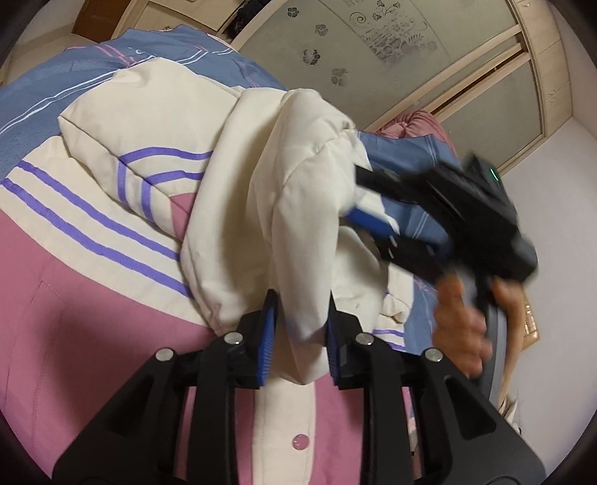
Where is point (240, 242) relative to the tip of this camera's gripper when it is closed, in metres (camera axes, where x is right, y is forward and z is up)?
(-0.038, 0.017, 0.032)

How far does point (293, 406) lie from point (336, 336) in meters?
0.112

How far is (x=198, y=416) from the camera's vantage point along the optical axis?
43 millimetres

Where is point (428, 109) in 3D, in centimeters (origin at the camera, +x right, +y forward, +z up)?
(70.2, 95.9, 69.9)

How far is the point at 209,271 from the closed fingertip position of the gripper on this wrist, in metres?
0.058

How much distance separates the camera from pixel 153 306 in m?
0.114

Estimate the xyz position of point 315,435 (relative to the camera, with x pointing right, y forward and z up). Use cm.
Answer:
(1.3, 13.9, -16.5)

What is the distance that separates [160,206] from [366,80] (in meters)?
1.076

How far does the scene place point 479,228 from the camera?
0.366 feet

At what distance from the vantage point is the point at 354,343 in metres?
0.076

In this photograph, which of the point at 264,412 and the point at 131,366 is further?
the point at 264,412

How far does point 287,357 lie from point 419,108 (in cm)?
130.4

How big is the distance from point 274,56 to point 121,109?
0.914 m

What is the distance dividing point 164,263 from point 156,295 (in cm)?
2.4

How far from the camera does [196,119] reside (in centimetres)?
16.5

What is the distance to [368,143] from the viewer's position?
830mm

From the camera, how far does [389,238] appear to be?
17.1cm

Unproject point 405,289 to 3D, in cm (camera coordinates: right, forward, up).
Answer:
(19.3, 38.1, -9.4)

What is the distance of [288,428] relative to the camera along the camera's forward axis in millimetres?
129

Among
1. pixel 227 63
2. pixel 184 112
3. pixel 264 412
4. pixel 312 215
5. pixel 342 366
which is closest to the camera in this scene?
pixel 342 366

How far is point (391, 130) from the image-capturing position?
0.930 meters

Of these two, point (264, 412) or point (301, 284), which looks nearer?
point (301, 284)

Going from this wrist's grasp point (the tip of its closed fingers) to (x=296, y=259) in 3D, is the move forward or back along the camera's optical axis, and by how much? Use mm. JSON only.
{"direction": "back", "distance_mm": 30}

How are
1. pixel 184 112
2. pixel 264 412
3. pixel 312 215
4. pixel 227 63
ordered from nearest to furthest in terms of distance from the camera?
pixel 312 215, pixel 264 412, pixel 184 112, pixel 227 63

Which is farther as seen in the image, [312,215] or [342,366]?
[312,215]

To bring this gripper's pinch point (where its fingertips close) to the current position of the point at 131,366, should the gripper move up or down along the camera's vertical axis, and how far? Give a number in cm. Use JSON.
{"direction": "down", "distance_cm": 3.4}

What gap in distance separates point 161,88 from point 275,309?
0.659ft
